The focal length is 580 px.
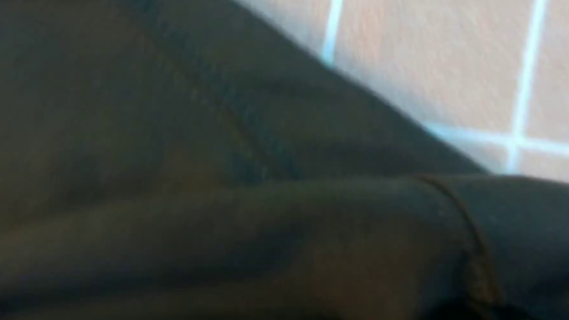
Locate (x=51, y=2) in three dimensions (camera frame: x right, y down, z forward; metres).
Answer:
(-0.056, -0.038, 0.142)

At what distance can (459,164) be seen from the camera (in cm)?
13.9

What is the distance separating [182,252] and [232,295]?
0.016m

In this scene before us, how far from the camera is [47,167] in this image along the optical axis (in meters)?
0.138

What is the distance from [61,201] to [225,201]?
40 millimetres

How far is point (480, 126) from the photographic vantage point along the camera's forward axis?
0.464 ft

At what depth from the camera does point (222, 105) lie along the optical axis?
13.9 cm

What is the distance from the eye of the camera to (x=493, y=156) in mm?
141

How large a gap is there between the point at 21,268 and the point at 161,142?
0.044 m

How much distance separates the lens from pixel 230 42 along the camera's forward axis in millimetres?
142

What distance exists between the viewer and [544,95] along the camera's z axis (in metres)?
0.141

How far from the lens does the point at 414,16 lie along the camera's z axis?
5.65 inches

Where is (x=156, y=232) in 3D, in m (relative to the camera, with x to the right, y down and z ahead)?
(-0.030, 0.017, 0.133)

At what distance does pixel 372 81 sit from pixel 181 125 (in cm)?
4.7

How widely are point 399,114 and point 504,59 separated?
28 millimetres

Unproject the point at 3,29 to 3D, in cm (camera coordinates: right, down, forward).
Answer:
(-6.8, -3.2, 14.2)

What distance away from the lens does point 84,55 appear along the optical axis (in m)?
0.141
